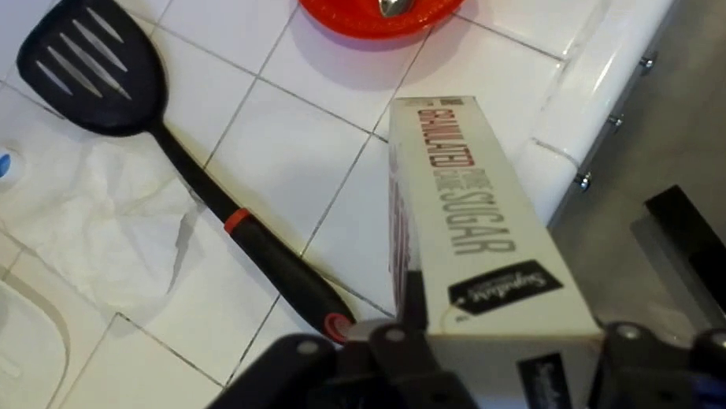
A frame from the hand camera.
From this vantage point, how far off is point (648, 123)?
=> It's about 52.0 in away.
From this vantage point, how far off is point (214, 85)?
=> It's about 19.8 in away.
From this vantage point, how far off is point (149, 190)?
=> It's about 18.5 in away.
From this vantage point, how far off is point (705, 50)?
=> It's about 52.3 in away.
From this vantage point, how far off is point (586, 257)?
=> It's about 50.4 in away.
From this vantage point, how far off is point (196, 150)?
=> It's about 19.4 in away.
